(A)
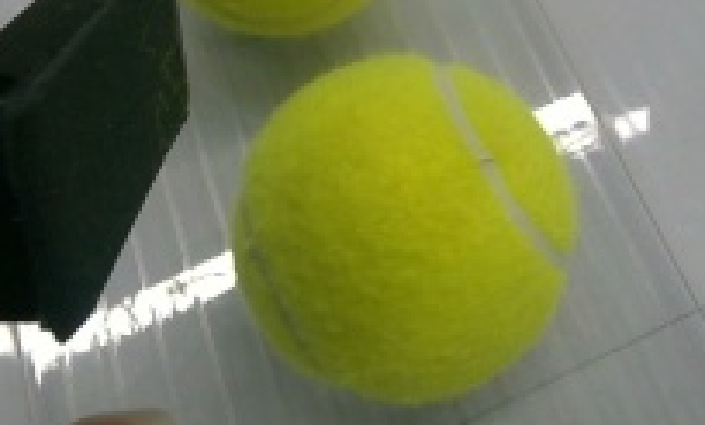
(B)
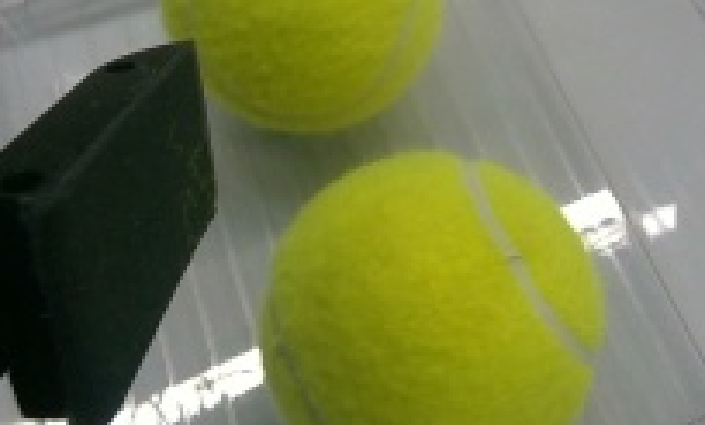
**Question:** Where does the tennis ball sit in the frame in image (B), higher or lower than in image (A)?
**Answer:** lower

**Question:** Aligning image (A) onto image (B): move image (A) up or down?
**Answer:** down

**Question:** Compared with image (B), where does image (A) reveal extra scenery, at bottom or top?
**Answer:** bottom

